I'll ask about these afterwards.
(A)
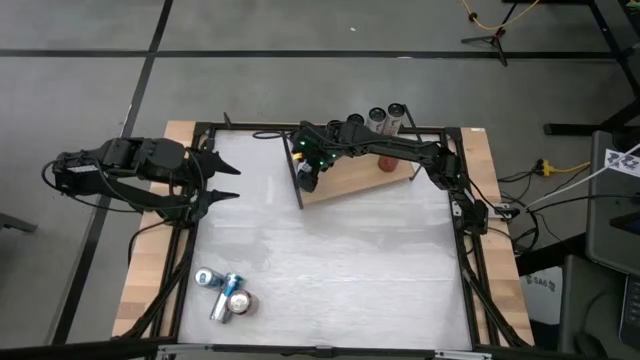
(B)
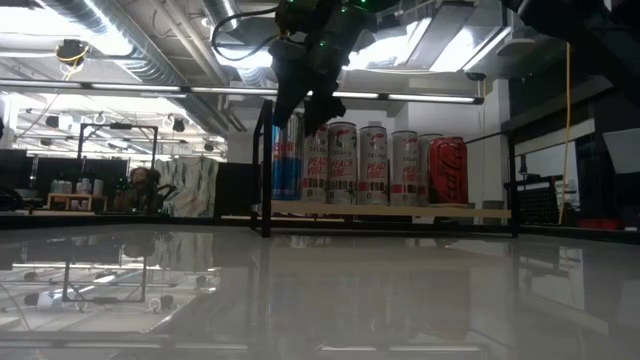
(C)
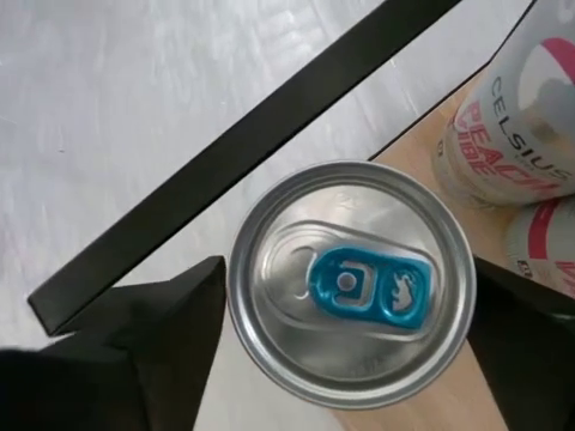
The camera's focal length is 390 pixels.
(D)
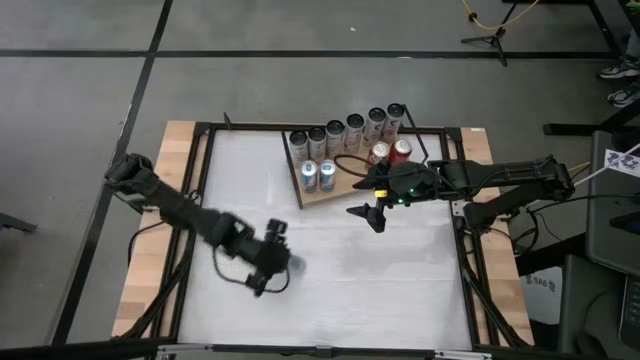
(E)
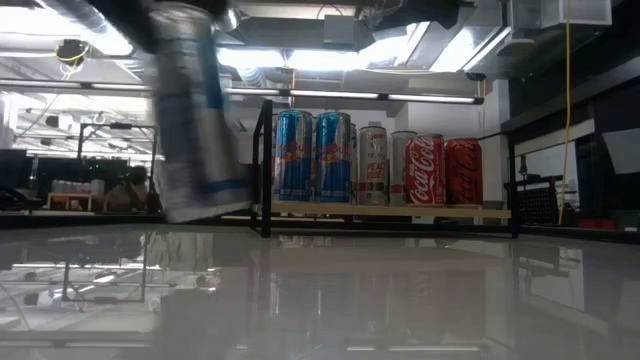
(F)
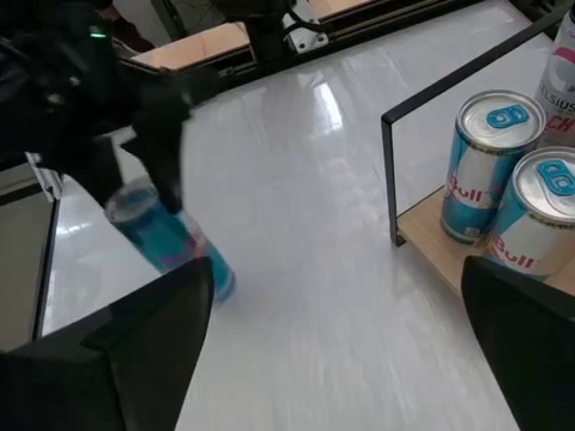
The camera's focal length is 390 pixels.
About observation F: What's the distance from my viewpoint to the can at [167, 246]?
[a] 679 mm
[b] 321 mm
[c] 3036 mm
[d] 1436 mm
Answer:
b
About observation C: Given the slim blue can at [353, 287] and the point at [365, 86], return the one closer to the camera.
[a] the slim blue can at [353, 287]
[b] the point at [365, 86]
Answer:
a
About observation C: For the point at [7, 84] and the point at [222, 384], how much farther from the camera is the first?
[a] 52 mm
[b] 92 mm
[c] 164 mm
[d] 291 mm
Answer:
a
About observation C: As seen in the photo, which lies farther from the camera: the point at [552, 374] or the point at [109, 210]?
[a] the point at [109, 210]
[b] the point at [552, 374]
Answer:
a
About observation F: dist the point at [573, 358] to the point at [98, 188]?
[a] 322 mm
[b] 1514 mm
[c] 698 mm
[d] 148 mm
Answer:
a
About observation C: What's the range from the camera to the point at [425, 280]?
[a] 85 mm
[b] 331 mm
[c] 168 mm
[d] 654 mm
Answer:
a
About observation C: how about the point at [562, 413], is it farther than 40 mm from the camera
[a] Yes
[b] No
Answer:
a
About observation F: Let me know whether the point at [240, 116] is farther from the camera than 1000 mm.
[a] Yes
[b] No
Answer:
b
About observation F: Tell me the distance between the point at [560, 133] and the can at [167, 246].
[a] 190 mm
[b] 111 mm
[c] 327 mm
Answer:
c
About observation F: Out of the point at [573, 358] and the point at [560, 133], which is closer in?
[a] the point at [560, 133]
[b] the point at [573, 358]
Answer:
b
